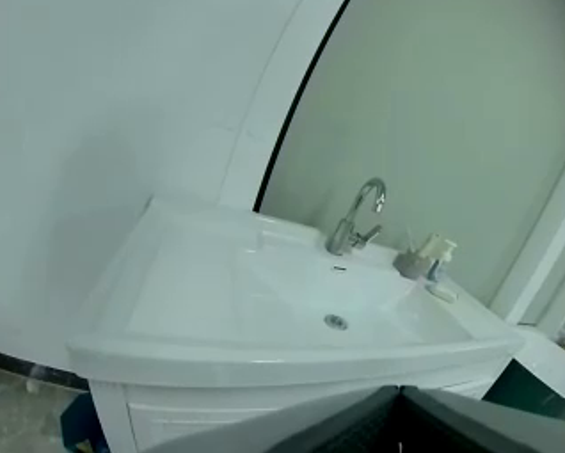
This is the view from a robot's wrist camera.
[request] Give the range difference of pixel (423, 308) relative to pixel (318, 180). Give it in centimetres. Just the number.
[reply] -20
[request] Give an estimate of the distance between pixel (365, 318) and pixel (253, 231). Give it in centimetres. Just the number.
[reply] 41
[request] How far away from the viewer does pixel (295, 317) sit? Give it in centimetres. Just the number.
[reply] 69
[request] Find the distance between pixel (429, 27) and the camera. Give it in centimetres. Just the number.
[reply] 77
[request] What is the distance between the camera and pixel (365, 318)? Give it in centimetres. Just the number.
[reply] 75
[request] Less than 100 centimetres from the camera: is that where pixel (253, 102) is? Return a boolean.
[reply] true
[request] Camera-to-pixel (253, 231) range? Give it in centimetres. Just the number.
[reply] 75
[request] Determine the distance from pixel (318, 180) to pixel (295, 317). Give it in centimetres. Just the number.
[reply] 47
